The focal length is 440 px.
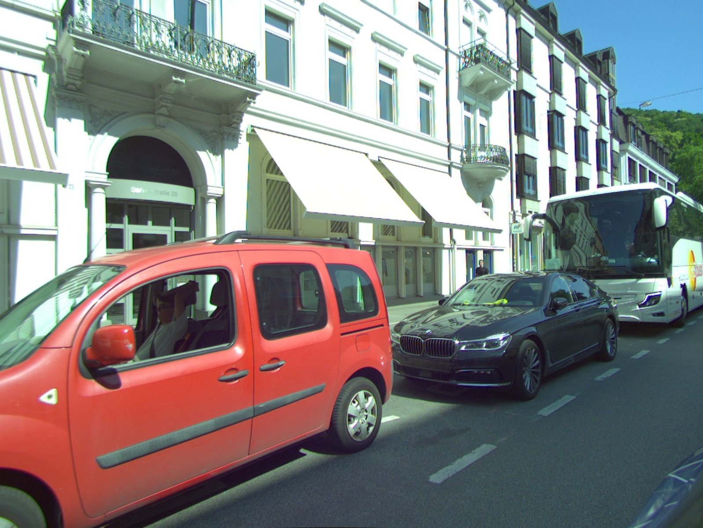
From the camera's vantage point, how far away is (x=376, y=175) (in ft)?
44.3

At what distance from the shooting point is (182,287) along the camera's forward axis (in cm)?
383

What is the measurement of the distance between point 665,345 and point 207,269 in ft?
29.7

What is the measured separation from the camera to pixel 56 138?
822cm

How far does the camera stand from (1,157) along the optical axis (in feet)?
19.1

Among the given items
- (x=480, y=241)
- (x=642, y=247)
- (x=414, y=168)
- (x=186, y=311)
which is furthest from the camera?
(x=480, y=241)

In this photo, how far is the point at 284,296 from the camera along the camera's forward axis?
5.17 metres

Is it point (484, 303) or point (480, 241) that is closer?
point (484, 303)

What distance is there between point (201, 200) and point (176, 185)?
71 cm

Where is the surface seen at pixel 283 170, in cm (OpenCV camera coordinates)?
(-165, -217, 1051)

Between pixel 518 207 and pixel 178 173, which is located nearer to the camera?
pixel 178 173

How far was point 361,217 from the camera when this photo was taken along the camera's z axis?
11.0 meters

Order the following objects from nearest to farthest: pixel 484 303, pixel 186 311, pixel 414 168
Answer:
pixel 186 311 < pixel 484 303 < pixel 414 168

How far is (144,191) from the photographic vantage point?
973 centimetres

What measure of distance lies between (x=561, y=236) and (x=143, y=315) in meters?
11.3

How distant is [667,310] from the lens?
962 centimetres

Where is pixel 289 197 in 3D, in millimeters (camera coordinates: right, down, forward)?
(-1861, -1910, 12883)

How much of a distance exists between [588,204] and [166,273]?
1177cm

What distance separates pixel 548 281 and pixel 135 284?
18.6 feet

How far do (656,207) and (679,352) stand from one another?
2.98 m

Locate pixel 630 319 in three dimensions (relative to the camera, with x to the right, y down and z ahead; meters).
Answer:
(6.09, 1.16, 9.83)

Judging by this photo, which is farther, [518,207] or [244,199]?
[518,207]

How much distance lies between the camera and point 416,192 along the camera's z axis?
14163 mm
